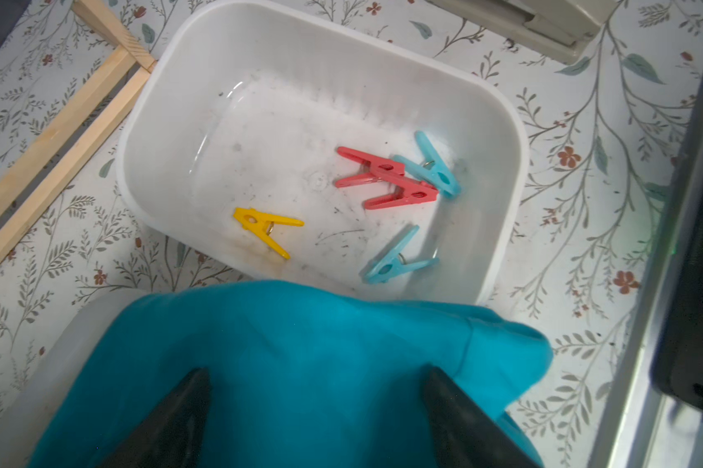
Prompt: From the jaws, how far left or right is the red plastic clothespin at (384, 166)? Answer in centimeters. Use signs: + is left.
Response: -5.7

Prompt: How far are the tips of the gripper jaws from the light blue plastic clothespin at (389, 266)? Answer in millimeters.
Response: 134

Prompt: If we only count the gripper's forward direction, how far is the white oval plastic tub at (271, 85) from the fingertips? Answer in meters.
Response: 0.221

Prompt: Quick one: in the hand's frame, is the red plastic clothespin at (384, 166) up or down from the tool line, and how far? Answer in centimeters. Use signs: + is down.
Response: -2.5

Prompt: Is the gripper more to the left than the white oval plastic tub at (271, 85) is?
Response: No

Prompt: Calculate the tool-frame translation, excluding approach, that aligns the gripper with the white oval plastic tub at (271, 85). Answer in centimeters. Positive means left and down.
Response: (4.0, -7.9)

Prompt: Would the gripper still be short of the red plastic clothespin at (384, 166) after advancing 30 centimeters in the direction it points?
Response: No

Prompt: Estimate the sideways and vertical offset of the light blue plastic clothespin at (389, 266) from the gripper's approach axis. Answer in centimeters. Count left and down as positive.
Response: (-5.8, 3.6)

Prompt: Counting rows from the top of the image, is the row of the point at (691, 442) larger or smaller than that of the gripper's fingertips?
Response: Larger

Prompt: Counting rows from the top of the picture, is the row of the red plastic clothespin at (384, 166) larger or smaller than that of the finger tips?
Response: Smaller

